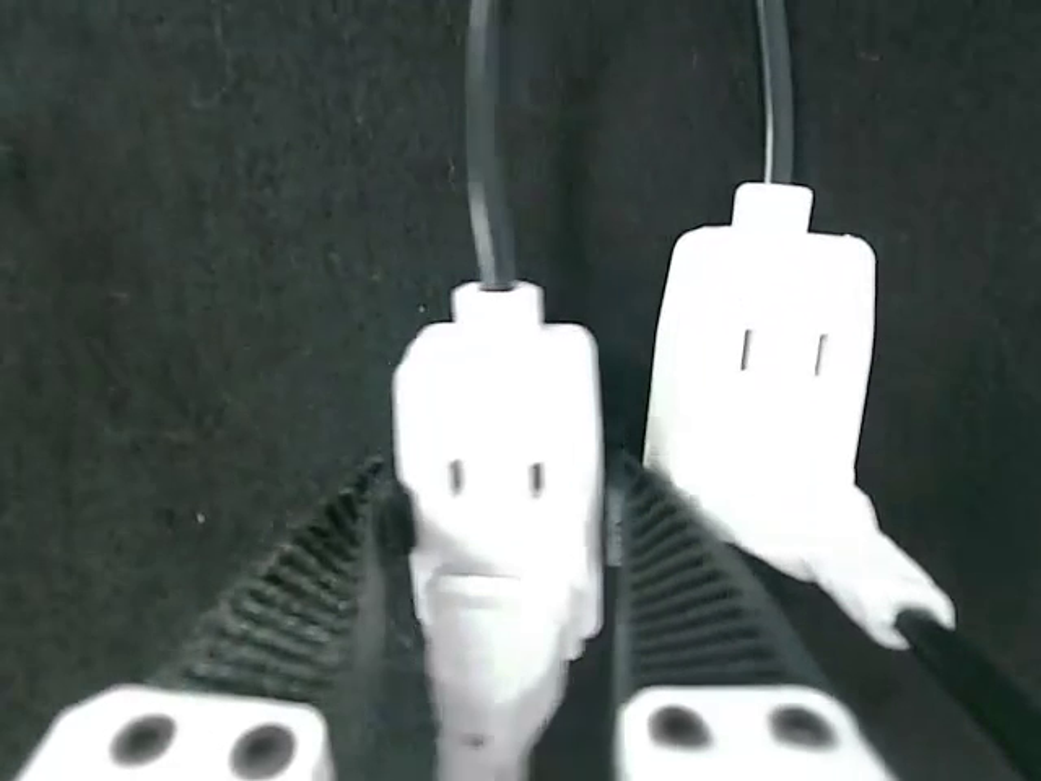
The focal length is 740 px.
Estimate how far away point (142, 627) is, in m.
0.129
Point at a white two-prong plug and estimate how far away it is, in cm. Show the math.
Location: (768, 308)
Edges: (644, 456), (863, 407)
Apparent size = √((863 - 644)² + (456 - 407)²) = 224 px
Actual size ≈ 3.5 cm
Distance from the camera = focal length × actual size / apparent size = 740 × 3.5 / 224 = 11.6 cm
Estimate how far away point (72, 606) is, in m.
0.127
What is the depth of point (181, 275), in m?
0.117
